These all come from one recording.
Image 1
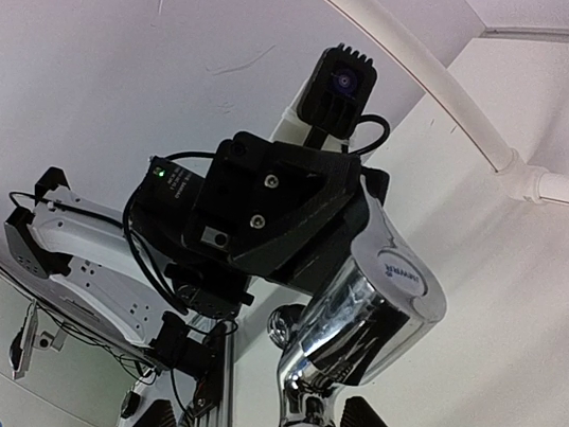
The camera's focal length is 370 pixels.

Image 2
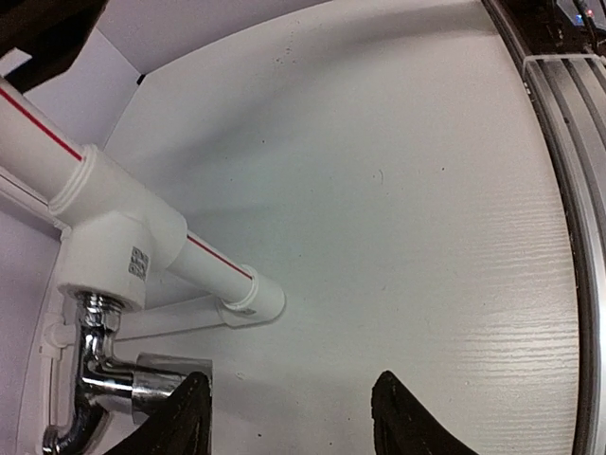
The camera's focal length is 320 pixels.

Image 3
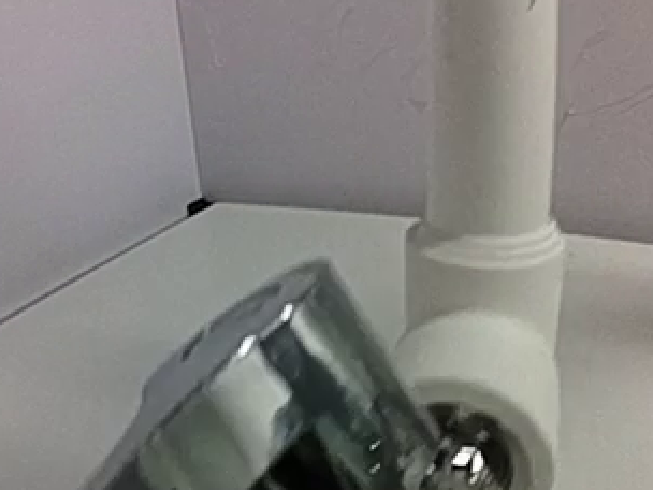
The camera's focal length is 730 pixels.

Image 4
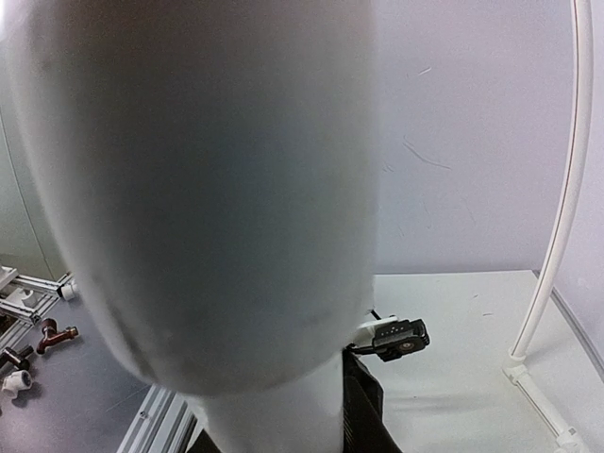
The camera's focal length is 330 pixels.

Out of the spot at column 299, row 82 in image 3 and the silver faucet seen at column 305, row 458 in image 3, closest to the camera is the silver faucet seen at column 305, row 458 in image 3.
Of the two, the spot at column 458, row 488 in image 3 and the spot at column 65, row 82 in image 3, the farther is the spot at column 65, row 82 in image 3.
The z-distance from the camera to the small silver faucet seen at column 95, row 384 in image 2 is 9.2 cm.
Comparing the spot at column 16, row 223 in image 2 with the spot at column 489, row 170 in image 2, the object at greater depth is the spot at column 16, row 223 in image 2.
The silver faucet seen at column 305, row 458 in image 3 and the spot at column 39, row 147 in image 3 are 66.2 cm apart.
